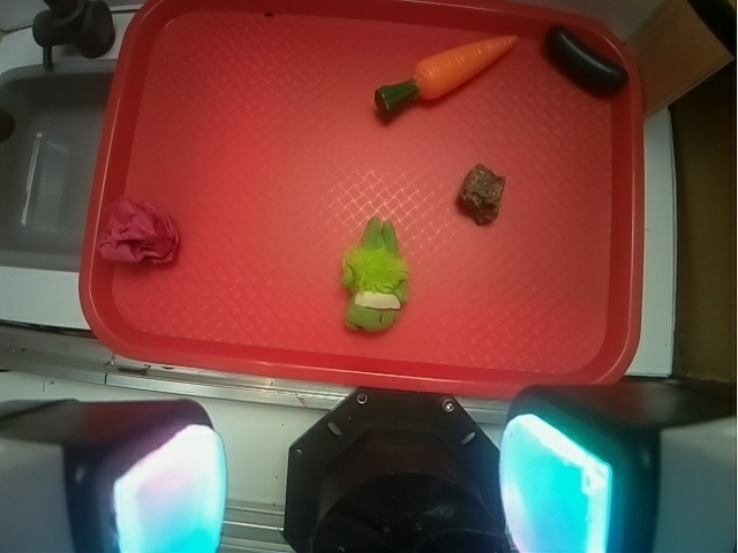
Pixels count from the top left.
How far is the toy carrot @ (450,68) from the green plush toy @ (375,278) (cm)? 16.6 centimetres
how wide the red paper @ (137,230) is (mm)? 51 millimetres
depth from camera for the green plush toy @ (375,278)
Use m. 0.265 metres
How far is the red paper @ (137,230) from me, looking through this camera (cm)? 25.7 centimetres
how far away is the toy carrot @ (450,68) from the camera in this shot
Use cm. 27.4 centimetres
